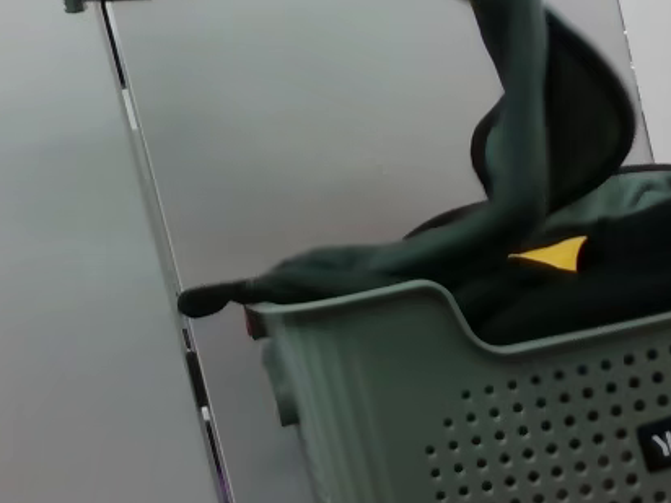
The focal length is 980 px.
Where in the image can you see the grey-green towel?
(505, 28)

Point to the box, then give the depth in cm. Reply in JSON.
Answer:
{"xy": [530, 468], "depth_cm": 43.5}

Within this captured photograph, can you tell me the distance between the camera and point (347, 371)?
0.43 metres

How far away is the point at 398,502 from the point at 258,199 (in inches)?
13.07

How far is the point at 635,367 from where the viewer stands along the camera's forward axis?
0.43 meters

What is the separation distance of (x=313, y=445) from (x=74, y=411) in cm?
29.1

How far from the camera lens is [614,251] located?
0.46 meters

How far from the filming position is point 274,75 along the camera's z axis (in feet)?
2.37

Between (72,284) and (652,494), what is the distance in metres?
0.42

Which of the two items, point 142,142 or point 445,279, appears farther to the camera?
point 142,142

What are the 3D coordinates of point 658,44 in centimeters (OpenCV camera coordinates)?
(24.7, -15.9, 76.4)

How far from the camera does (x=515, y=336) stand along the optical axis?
427 mm

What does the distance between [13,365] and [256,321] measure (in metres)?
0.27

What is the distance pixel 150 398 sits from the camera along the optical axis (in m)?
0.70

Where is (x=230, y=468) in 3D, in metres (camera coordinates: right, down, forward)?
(-0.076, 0.155, 0.714)

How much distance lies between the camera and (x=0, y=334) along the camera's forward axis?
683mm

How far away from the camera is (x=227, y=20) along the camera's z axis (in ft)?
2.35

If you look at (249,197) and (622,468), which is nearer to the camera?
(622,468)
